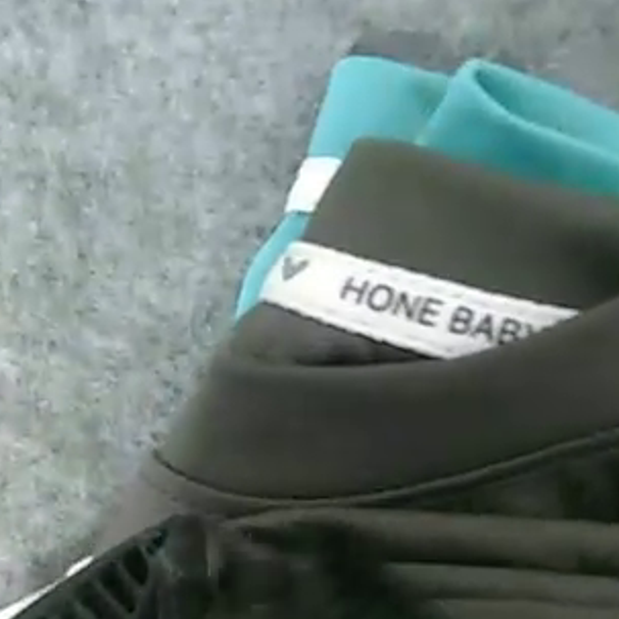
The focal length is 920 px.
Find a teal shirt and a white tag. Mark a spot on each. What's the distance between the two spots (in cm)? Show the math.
Teal shirt: pixel (493, 115), depth ~ 13.5 cm
White tag: pixel (385, 303), depth ~ 11.6 cm
Difference across the image ~ 3.4 cm
Depth difference = 13.5 - 11.6 = 1.9 cm
Total distance = sqrt(difference across the image**2 + depth difference**2) = sqrt(3.4**2 + 1.9**2) = 3.9 cm
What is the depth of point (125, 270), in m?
0.172
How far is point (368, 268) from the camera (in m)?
0.116
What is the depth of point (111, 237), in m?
0.171
